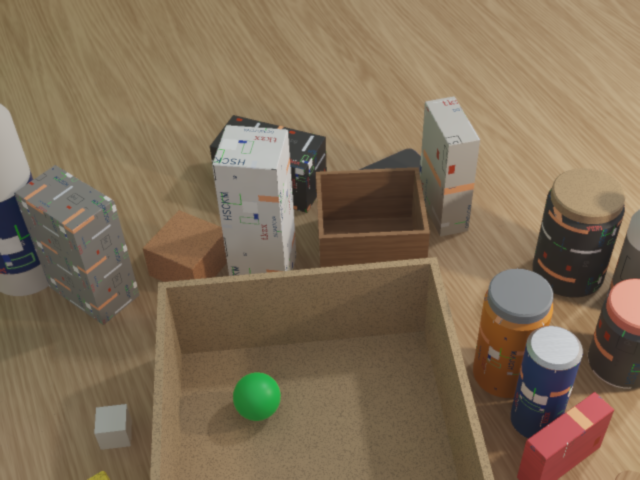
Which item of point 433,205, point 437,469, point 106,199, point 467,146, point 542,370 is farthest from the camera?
point 433,205

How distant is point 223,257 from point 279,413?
0.770 feet

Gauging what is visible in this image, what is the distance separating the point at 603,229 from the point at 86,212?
1.862ft

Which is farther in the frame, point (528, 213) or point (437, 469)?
point (528, 213)

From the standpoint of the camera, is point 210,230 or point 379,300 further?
point 210,230

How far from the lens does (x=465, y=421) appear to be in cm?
83.2

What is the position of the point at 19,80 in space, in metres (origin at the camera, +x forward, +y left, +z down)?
(1.410, 0.480, -0.255)

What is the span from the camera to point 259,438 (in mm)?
939

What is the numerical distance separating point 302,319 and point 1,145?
37.7cm

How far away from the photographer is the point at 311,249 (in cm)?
113.3

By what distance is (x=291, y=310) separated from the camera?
38.67 inches

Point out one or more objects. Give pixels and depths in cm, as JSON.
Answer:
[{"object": "can", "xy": [545, 379], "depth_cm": 85.0}]

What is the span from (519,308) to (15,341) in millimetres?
585

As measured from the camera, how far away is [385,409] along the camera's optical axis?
96.0cm

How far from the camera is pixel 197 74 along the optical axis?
1.41 metres

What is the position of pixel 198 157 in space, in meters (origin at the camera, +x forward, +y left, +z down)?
(1.266, 0.174, -0.118)

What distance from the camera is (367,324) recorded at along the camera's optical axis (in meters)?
1.01

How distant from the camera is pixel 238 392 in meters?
0.93
